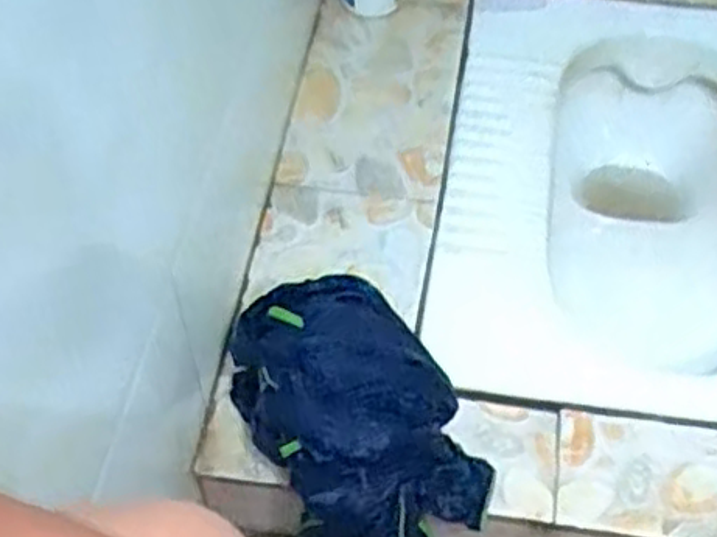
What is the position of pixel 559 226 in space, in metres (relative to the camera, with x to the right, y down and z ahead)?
(0.194, -0.040, 0.906)

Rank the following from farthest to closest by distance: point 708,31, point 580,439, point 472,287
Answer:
1. point 708,31
2. point 472,287
3. point 580,439

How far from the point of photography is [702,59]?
1.021 m

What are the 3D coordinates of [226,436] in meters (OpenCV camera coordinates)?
(-0.099, 0.125, 0.694)

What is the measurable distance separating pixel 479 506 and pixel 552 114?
0.469 m

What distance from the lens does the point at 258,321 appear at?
26.80 inches

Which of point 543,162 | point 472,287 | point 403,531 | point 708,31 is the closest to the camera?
point 403,531

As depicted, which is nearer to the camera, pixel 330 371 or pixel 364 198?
pixel 330 371

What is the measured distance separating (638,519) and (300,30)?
1.824 ft

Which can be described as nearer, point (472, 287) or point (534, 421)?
point (534, 421)

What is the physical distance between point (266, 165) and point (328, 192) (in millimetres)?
62

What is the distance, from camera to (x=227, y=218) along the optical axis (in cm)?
79.8

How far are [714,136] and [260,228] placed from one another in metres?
0.514

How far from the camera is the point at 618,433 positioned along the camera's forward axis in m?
0.703

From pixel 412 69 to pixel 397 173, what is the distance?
14.1cm

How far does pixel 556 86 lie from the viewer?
0.999 m

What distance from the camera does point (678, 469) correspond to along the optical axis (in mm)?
684

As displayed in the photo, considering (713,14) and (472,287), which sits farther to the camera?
(713,14)

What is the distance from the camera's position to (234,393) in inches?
28.03

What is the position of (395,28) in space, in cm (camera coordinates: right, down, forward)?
(4.0, -25.4, 100.8)

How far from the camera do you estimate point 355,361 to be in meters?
0.643

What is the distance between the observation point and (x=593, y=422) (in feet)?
2.322

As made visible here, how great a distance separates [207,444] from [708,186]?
614 mm
